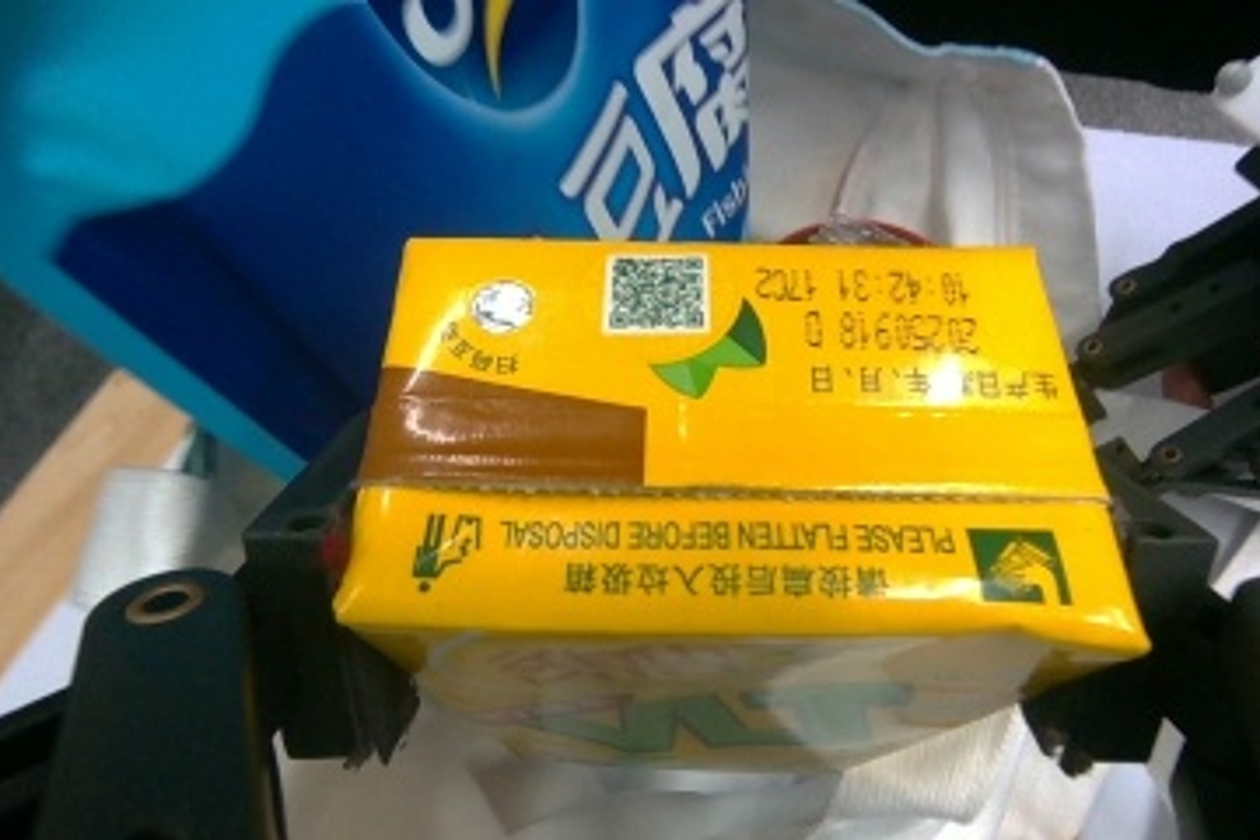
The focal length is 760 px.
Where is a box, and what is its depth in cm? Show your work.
Pixel: (736, 551)
Endpoints: (360, 500), (1109, 512)
Size in pixels = √((1109 − 360)² + (512 − 500)²) = 749 px
Actual size ≈ 6.8 cm
Distance from the camera = focal length × actual size / size in pixels = 760 × 6.8 / 749 = 6.9 cm
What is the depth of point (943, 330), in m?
0.08
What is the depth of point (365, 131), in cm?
10.5
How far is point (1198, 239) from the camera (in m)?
0.22
